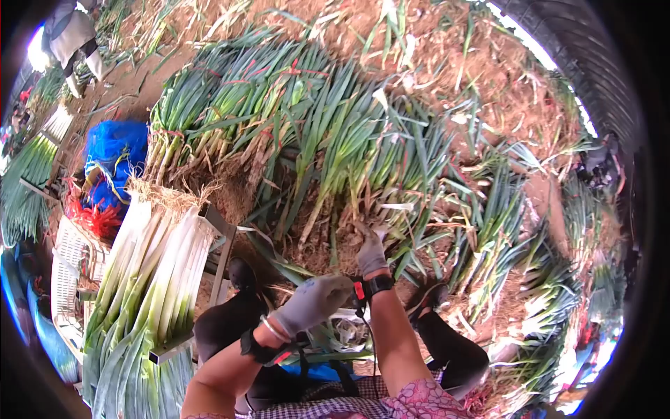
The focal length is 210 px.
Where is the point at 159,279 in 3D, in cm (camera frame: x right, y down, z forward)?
(-33.6, 16.2, 32.8)

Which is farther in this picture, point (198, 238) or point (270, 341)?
point (198, 238)

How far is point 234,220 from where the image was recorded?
0.688m

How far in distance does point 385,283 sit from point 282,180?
0.539 m

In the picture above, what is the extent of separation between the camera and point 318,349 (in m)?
0.601

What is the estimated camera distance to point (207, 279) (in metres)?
0.672

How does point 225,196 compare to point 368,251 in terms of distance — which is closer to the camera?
point 368,251

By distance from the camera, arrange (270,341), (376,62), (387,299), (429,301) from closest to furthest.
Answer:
1. (270,341)
2. (387,299)
3. (429,301)
4. (376,62)

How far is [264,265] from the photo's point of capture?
0.701 metres

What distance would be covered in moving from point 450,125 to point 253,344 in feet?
4.306

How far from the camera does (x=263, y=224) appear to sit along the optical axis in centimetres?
73.8

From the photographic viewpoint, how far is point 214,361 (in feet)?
0.724

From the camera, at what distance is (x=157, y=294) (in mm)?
307

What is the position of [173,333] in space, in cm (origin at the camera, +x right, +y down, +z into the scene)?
(-34.1, 30.5, 33.6)

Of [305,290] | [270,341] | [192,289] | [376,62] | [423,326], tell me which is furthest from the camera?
[376,62]

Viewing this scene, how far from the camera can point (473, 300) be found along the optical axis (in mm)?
682

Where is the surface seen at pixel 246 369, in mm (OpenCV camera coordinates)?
(-109, 245, 227)

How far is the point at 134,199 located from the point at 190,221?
0.730 feet

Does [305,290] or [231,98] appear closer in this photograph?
[305,290]

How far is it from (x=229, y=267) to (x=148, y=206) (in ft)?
1.141

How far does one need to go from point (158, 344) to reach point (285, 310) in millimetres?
318

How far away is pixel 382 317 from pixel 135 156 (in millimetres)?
1037

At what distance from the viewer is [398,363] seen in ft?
0.805
